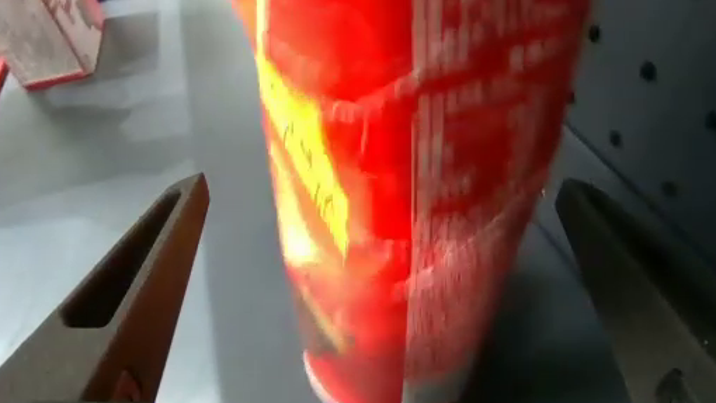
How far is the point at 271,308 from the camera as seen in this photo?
0.215 meters

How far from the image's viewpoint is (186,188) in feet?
0.369

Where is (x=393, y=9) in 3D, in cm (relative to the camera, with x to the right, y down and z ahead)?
(0.5, -2.5, 6.1)

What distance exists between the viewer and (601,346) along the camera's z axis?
189mm

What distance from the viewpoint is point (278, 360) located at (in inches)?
7.82

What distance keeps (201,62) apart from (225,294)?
0.212 meters

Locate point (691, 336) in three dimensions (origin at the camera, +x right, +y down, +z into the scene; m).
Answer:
(0.055, 0.022, 0.075)

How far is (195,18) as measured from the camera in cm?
40.2

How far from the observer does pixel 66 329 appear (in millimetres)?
76

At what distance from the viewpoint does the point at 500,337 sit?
19.5 centimetres

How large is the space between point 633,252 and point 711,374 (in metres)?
0.027

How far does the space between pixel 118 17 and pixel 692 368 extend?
0.470 metres

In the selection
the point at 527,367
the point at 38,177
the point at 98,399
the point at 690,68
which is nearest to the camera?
the point at 98,399

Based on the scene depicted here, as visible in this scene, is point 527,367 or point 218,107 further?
point 218,107

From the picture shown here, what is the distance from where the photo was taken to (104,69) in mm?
360

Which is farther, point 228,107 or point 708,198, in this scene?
point 228,107

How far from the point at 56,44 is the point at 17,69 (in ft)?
0.113

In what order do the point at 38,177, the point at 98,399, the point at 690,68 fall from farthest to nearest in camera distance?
the point at 38,177
the point at 690,68
the point at 98,399

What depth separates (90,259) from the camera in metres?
0.242

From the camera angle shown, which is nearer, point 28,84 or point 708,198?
point 708,198

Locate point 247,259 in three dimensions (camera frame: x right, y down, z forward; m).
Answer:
(-0.055, 0.029, 0.235)

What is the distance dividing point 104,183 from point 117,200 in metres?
0.020

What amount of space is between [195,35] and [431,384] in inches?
13.79
